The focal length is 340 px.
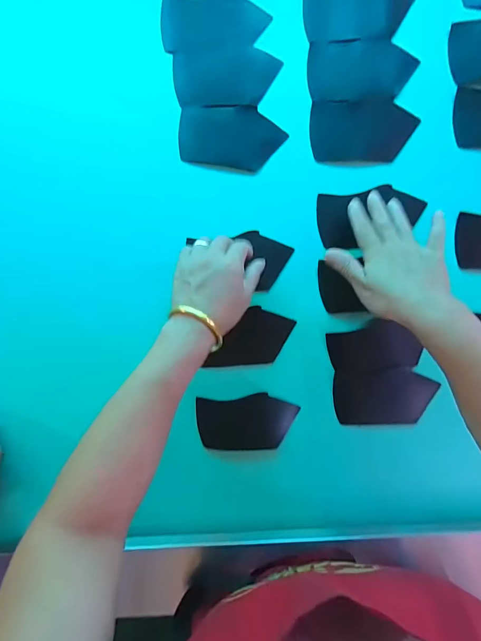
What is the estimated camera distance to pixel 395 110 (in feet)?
1.38

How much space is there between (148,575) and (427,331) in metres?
0.44

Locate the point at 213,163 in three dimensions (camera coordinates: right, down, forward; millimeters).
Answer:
(-36, -206, 441)

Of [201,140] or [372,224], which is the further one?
[201,140]

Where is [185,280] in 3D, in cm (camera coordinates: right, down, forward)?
(-5.8, -4.2, 35.3)

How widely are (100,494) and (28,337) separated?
32.2 centimetres

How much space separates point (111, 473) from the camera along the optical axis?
287 mm

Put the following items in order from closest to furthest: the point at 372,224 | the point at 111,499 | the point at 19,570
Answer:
the point at 19,570 < the point at 111,499 < the point at 372,224

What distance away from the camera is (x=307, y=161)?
43.1 centimetres

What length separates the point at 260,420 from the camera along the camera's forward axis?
0.45m

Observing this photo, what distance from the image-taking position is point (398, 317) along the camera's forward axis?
13.01 inches

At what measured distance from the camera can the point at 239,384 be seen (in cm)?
44.1

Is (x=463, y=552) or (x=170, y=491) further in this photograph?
(x=463, y=552)

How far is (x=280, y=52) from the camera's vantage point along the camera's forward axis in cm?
42.6

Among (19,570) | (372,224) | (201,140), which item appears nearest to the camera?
(19,570)

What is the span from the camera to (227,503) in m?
0.44

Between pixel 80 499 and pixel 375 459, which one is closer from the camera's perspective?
pixel 80 499

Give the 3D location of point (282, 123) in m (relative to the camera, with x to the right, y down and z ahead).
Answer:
(0.053, -0.251, 0.429)

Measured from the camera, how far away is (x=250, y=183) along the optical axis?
44.5cm

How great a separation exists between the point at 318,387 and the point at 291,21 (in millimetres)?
467

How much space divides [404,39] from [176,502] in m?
0.64

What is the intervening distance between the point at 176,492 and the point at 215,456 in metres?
0.07

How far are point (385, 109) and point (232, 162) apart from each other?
20.2 centimetres
